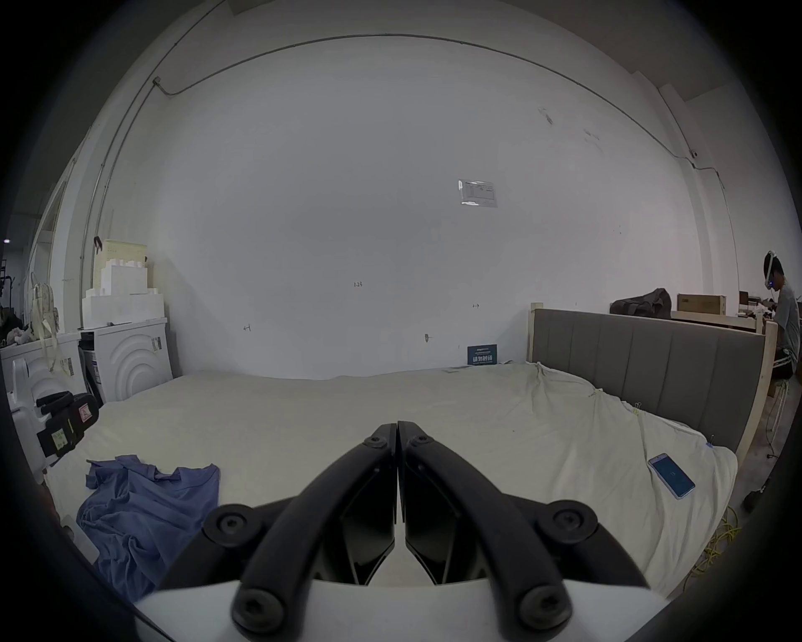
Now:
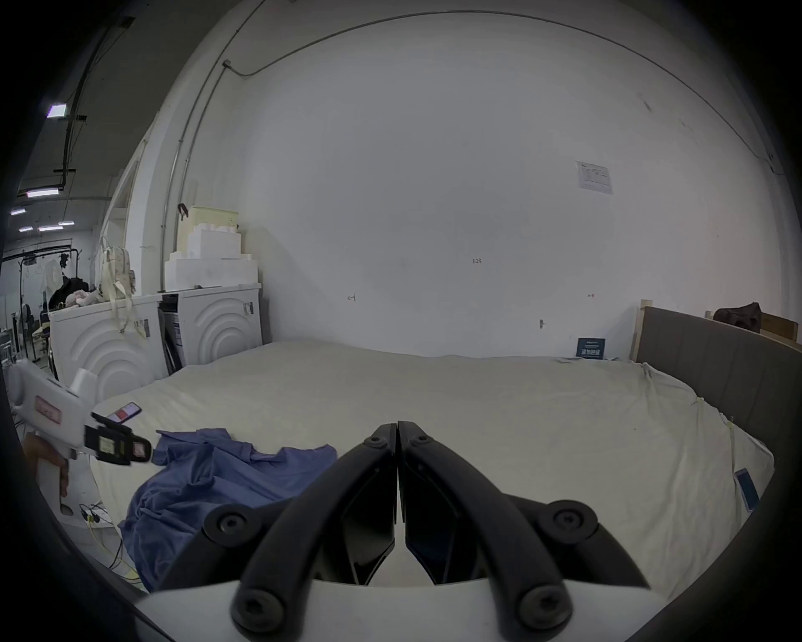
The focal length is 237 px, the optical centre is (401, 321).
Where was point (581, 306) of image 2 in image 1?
[467, 317]
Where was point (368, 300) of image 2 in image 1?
[261, 329]
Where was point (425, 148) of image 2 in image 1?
[313, 178]
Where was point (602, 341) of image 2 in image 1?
[493, 347]
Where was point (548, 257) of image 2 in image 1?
[429, 274]
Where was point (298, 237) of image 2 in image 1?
[198, 269]
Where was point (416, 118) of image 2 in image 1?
[308, 148]
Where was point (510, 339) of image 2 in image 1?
[398, 355]
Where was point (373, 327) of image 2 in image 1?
[268, 355]
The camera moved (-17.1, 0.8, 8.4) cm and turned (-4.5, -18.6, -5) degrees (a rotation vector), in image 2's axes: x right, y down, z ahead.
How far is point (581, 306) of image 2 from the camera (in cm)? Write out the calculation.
In image 1: (467, 317)
Lens distortion: too large to triangulate
Estimated depth ≈ 95.2 cm
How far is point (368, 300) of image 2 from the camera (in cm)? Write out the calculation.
In image 1: (261, 329)
Lens distortion: too large to triangulate
Estimated depth ≈ 122.6 cm
